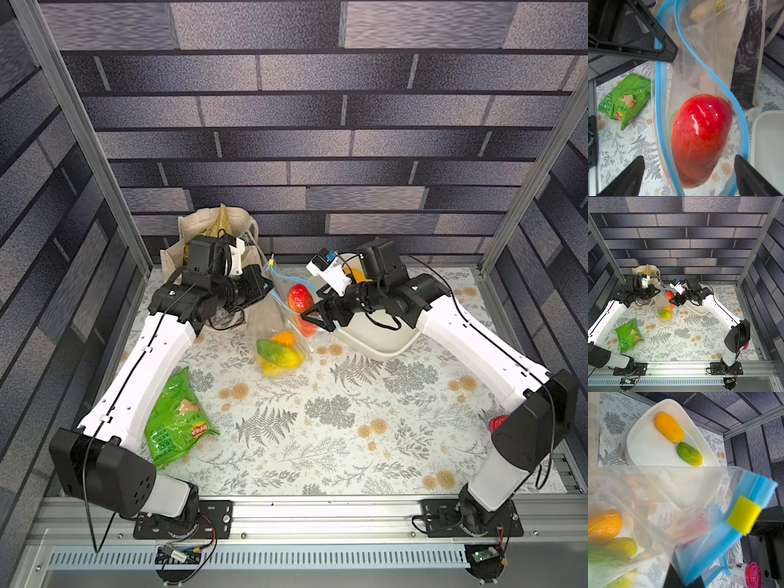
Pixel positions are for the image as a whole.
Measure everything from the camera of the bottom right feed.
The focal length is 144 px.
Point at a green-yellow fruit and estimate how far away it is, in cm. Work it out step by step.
Pixel: (689, 454)
Edges: (677, 446), (702, 463)
Size in pixels = √((702 - 677)² + (463 - 446)²) = 30 px
Actual size ≈ 12.0 cm
Distance from the camera = focal length · actual size / size in pixels = 144 · 12.0 / 30 = 57.6 cm
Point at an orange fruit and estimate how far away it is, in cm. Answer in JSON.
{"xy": [669, 428], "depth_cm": 48.0}
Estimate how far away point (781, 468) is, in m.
0.68
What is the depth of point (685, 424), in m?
0.52
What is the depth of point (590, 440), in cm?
18.3
